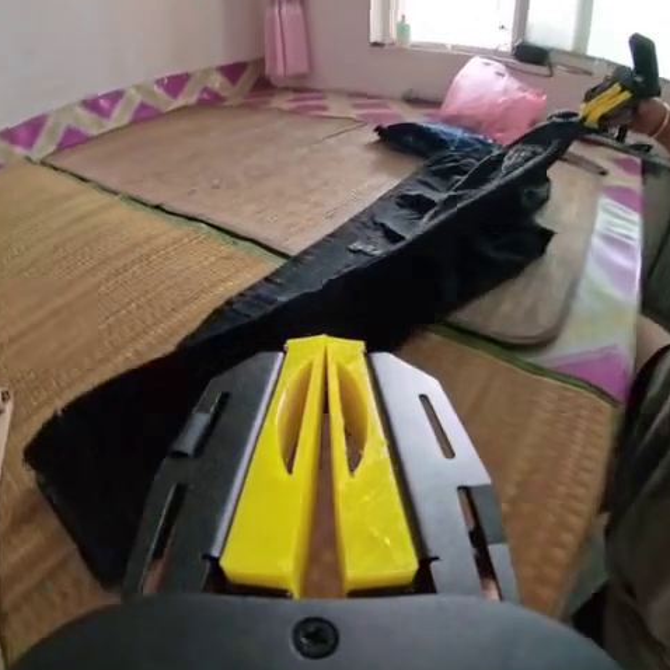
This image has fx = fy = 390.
Input: Point to a tan woven mat.
Output: (70,268)
Input: Say the depth of the spot at (28,262). Give it in centimeters. Number only.
Output: 67.5
